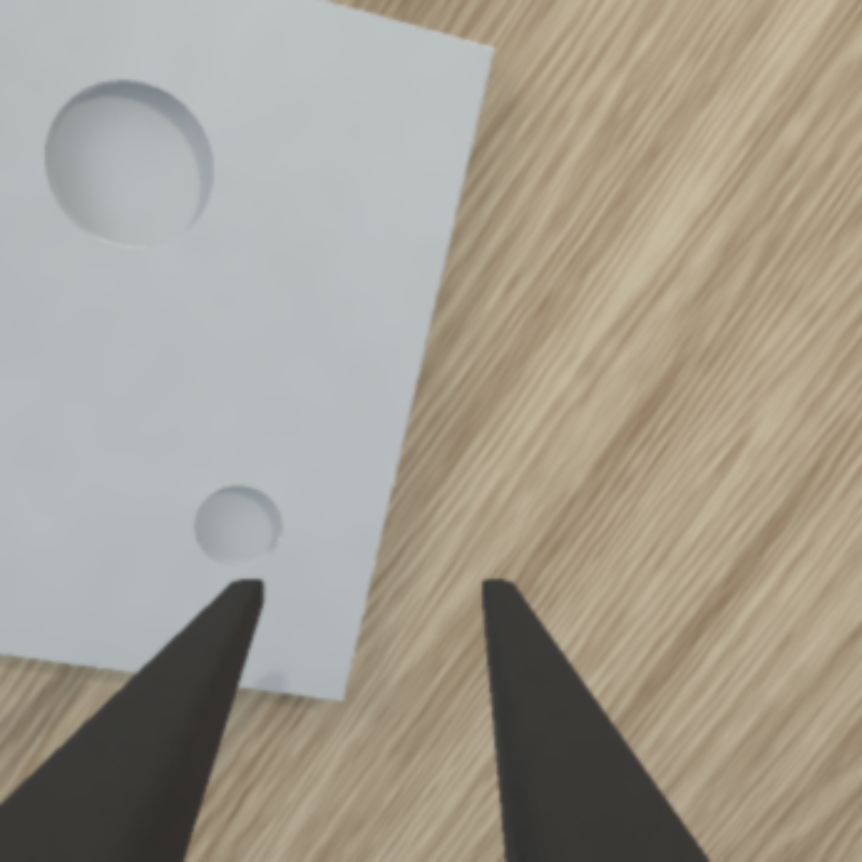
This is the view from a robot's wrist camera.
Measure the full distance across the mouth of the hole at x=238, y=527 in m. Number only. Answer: 0.02
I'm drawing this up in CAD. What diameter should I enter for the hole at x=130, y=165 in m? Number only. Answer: 0.03
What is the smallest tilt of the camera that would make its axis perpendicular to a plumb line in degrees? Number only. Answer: 73
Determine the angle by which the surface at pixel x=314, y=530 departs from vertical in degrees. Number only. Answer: 90
